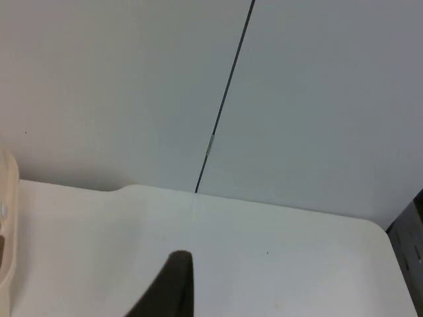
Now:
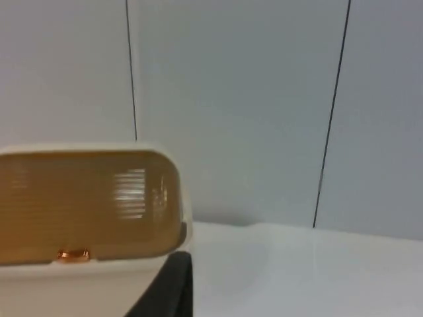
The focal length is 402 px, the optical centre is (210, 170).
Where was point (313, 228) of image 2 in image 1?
[196, 193]
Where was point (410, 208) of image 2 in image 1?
[305, 179]
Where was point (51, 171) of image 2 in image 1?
out of view
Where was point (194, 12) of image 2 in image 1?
out of view
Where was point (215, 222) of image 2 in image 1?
[73, 180]
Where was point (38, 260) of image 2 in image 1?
out of view
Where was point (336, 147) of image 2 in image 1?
[233, 110]
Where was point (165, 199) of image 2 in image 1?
out of view
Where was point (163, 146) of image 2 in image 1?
out of view
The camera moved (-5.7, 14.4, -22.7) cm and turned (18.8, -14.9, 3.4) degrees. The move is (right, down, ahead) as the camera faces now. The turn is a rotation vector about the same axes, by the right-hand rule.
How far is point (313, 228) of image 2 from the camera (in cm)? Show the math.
Match in image 1: (196, 193)
Lens distortion: small
Corrected for the turn = (196, 193) rotated by (-18.8, 14.9, -3.4) degrees = (312, 334)
Disparity in y = 334 − 228 = 106 px
Pixels from centre = 334 − 170 = 164 px
Depth = (focal length × move down − pixels from centre × move ahead) ÷ disparity = (402 × 14.4 − 164 × (-22.7)) ÷ 106 = (5788.8 − (-3722.8)) ÷ 106 = 9511.6 ÷ 106 = 89.7 cm
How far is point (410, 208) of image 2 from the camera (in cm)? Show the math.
Match in image 1: (305, 179)
Lens distortion: small
Corrected for the turn = (305, 179) rotated by (-18.8, 14.9, -3.4) degrees = (442, 316)
Disparity in y = 316 − 208 = 108 px
Pixels from centre = 316 − 170 = 146 px
Depth = (focal length × move down − pixels from centre × move ahead) ÷ disparity = (402 × 14.4 − 146 × (-22.7)) ÷ 108 = (5788.8 − (-3314.2)) ÷ 108 = 9103 ÷ 108 = 84.3 cm
